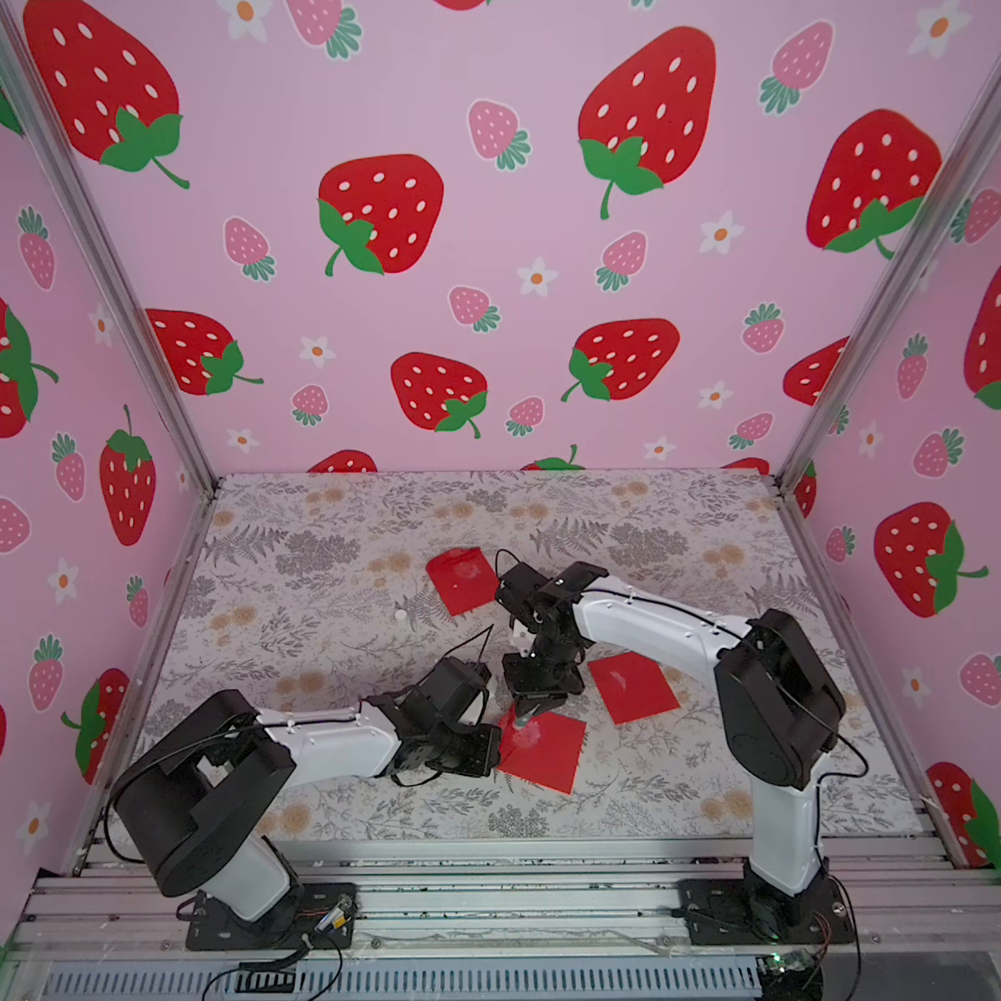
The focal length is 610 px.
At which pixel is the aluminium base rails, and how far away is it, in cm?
(588, 914), 77.0 cm
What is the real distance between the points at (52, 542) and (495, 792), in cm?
66.8
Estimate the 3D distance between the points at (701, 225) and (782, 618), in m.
0.650
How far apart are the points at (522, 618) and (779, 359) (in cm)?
69.7
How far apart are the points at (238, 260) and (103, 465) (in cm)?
37.7
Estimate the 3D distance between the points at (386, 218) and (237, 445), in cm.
54.1
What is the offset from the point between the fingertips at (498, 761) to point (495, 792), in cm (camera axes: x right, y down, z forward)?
-0.5, 3.6, -2.2
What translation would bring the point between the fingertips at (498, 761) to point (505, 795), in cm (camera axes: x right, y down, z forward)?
0.8, 4.0, -2.2
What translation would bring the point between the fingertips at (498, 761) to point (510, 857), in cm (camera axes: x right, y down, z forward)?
1.4, 11.2, -5.0
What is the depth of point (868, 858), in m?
0.827
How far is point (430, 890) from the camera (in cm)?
78.4
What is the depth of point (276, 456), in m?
1.232
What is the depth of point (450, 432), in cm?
119.5
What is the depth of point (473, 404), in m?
1.147
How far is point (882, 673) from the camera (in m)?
1.000
